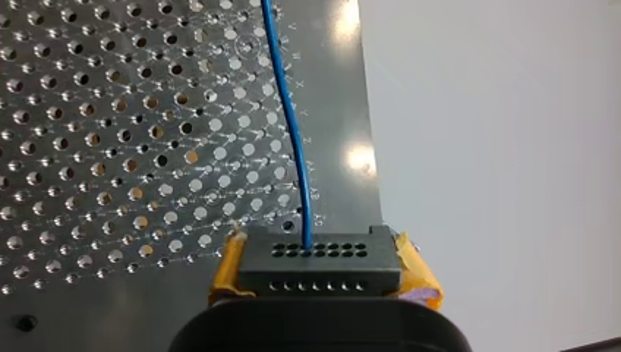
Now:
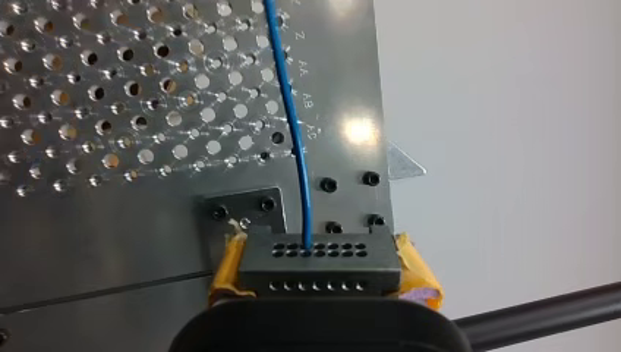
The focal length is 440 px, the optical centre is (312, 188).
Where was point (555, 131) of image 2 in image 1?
[536, 208]
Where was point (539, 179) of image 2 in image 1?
[524, 251]
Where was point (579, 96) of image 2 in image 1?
[557, 176]
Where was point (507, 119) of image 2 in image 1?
[492, 199]
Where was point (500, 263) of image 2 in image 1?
[490, 327]
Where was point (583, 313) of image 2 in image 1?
out of view
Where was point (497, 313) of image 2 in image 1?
out of view
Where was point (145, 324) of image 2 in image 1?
out of view
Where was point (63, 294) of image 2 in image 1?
out of view
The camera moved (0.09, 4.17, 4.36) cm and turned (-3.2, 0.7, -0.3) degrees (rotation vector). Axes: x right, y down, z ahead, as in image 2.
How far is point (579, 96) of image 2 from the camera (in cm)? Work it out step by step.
Same point in image 1: (557, 176)
Lens distortion: small
Without the rotation = (557, 176) rotated by (3.2, -0.7, 0.3) degrees = (551, 153)
Parallax in y = 153 - 96 = 57 px
Pixels from centre = 153 - 188 = -35 px
Depth = (focal length * move down - pixels from centre * move ahead) / parallax = (440 * 4.17 - (-35) * 4.36) / 57 = (1834.8 - (-152.6)) / 57 = 1987.4 / 57 = 34.9 cm
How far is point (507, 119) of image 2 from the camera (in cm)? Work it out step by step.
Same point in image 1: (492, 199)
Lens distortion: small
Without the rotation = (492, 199) rotated by (3.2, -0.7, 0.3) degrees = (486, 175)
Parallax in y = 175 - 119 = 56 px
Pixels from centre = 175 - 188 = -13 px
Depth = (focal length * move down - pixels from centre * move ahead) / parallax = (440 * 4.17 - (-13) * 4.36) / 56 = (1834.8 - (-56.68)) / 56 = 1891.48 / 56 = 33.8 cm
